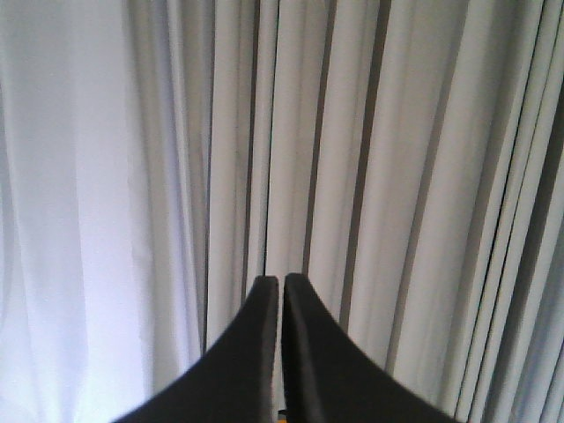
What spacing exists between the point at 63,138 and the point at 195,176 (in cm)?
26.9

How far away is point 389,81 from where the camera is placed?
90.9cm

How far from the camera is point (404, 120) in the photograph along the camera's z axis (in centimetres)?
95.1

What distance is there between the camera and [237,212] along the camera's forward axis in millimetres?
1028

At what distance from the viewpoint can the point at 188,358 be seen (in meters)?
1.096

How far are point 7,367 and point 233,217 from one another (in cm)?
58.9

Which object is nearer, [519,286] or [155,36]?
[155,36]

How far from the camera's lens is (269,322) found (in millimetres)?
85

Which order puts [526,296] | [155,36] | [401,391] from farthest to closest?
[526,296] → [155,36] → [401,391]

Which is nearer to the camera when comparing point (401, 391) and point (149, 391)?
point (401, 391)

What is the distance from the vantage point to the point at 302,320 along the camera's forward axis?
0.277 ft

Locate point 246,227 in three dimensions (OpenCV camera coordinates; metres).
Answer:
(-0.089, 0.074, 1.040)

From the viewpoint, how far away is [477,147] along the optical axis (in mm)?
965

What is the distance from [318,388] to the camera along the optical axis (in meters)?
0.064

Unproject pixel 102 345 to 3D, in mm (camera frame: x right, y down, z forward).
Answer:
(-395, 324, 965)

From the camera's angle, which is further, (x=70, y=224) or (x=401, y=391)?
(x=70, y=224)

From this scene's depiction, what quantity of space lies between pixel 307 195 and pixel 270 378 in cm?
95.6

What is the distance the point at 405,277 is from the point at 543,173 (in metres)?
0.378

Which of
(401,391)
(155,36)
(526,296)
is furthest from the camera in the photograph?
(526,296)

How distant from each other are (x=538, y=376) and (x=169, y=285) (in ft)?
3.047

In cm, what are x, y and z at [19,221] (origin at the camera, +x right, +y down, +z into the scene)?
(-51.2, 4.8, 85.7)

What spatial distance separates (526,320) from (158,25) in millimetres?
1036

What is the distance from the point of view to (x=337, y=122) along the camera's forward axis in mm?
942
